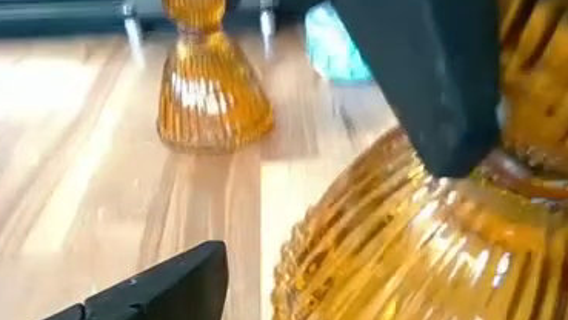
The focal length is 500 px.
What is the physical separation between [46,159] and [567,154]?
11.84 inches

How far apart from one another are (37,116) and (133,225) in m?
0.144

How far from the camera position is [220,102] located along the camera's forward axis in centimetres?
29.3

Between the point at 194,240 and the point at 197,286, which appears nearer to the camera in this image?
the point at 197,286

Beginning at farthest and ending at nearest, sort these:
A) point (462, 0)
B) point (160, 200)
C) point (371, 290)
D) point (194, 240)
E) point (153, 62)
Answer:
point (153, 62) → point (160, 200) → point (194, 240) → point (371, 290) → point (462, 0)

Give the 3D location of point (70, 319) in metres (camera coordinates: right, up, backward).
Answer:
(-0.030, -0.023, -0.074)

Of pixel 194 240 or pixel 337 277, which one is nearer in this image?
pixel 337 277

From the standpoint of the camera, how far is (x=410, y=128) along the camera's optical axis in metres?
0.065

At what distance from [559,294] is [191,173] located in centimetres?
23.5

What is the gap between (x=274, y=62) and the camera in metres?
0.402

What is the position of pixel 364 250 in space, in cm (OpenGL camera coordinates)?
(1.4, -1.5, -8.3)

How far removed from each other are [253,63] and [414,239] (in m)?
0.338

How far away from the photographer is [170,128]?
0.302 m

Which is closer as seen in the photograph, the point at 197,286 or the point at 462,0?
the point at 462,0

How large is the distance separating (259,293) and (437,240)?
5.75 inches

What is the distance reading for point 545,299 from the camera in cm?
7.1

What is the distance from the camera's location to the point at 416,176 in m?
0.080

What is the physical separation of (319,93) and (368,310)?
0.285 meters

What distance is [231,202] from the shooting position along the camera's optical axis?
26.3 centimetres

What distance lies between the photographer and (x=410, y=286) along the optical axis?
76 millimetres

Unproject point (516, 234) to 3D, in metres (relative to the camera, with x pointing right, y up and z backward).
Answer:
(0.035, -0.011, -0.071)

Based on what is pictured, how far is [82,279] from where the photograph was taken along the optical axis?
0.228 m

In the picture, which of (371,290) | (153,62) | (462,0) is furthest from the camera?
(153,62)
